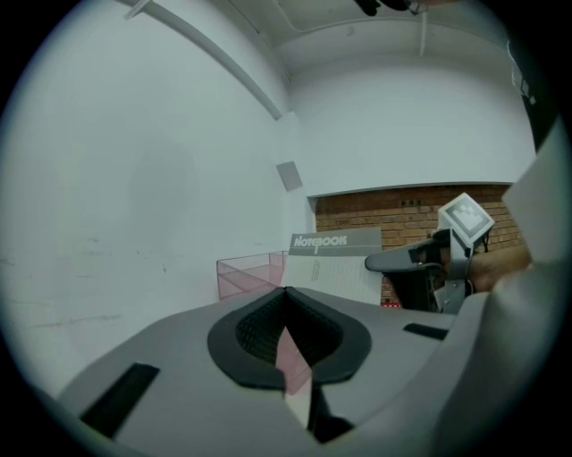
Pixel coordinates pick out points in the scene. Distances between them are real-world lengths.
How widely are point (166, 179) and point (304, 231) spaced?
0.838m

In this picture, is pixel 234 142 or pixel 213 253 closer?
pixel 213 253

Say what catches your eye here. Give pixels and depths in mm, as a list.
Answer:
- pink walls (254,278): 253 mm

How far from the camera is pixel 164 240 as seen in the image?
1.085ft

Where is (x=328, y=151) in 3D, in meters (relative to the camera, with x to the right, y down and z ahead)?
(0.344, -0.575, 0.931)

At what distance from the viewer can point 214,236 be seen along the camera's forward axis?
494 mm

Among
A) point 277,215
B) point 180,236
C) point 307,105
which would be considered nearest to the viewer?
point 180,236

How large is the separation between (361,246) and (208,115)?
0.743m

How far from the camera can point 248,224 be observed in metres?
0.662

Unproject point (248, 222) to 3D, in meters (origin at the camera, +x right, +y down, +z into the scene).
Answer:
(-0.176, -0.015, 0.666)

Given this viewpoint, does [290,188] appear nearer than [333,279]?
No

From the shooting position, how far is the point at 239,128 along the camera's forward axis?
616 mm

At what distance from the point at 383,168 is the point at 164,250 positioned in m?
1.221

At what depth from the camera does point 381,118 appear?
0.730 metres

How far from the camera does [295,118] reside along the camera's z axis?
3.111 feet

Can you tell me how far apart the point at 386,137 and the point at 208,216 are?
122.3cm

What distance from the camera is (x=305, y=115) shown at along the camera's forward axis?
3.347ft

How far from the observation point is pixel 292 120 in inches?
35.65
